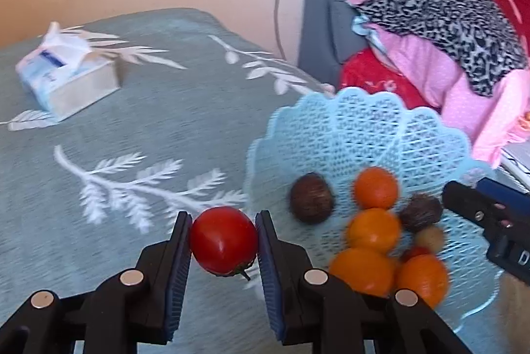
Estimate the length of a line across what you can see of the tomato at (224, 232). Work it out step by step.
True size ≈ 2.7 cm
Edges: (219, 276), (228, 206)
Apparent size = √((228 - 219)² + (276 - 206)²) = 71 px
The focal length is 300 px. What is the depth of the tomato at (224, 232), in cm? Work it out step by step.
Distance from the camera = focal length · true size / apparent size = 300 · 2.7 / 71 = 11.4 cm
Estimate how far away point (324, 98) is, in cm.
25.2
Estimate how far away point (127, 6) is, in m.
1.030
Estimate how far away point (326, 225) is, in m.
0.221
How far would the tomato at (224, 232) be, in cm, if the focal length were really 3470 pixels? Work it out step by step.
Distance from the camera = focal length · true size / apparent size = 3470 · 2.7 / 71 = 132.0 cm
